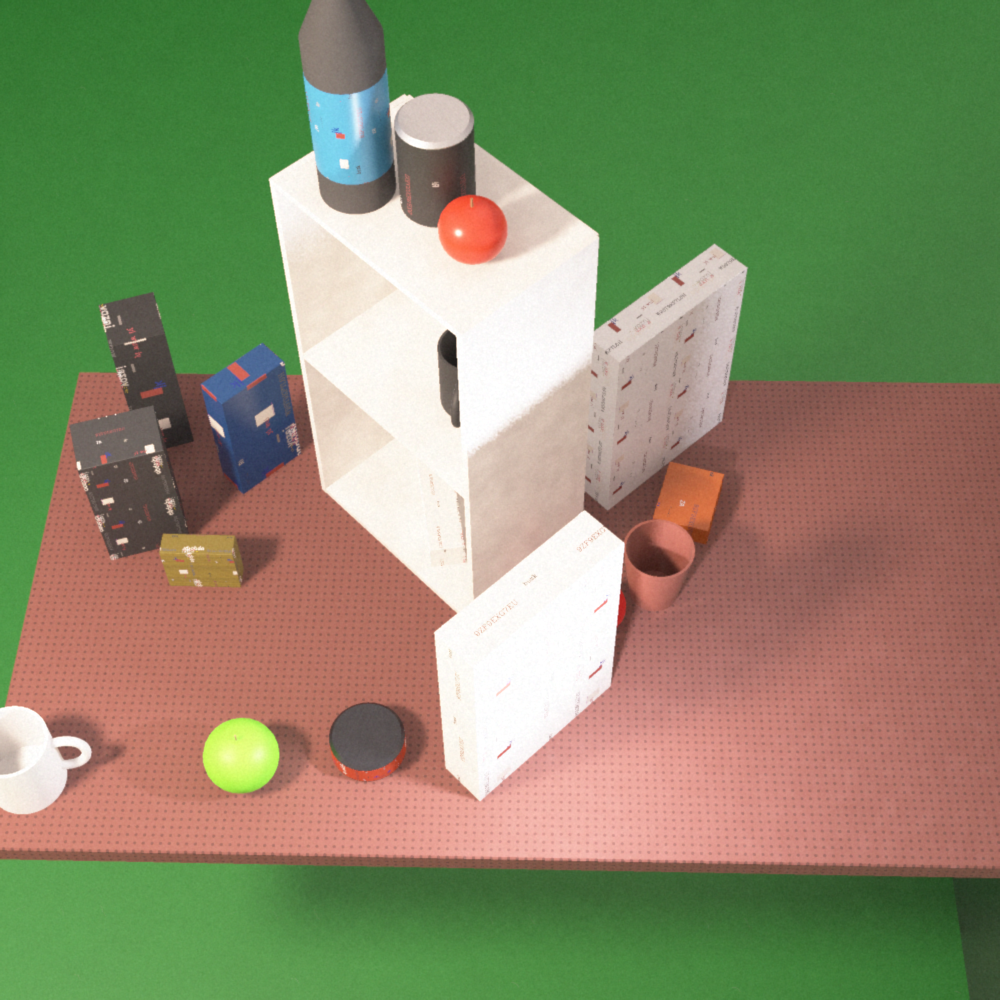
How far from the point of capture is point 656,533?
191.9 centimetres

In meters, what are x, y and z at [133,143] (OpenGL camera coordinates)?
(-0.792, 0.771, -3.518)

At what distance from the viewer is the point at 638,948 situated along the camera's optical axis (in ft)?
8.153

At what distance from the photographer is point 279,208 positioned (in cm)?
164.0

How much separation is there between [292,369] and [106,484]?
4.273 feet

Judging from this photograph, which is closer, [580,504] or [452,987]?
[580,504]

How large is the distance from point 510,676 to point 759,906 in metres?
1.068

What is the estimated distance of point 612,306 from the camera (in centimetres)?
323.6

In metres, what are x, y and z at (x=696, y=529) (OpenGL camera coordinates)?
(0.238, -0.036, -1.973)

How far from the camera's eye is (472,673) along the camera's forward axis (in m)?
1.567

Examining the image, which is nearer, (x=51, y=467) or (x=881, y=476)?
(x=881, y=476)

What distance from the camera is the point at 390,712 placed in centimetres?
182.6

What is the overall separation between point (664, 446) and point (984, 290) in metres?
1.488

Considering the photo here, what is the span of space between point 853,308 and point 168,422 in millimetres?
1650

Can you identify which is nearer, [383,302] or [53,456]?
[383,302]

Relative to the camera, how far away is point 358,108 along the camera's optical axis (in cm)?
147.7

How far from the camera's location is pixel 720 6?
3763 millimetres
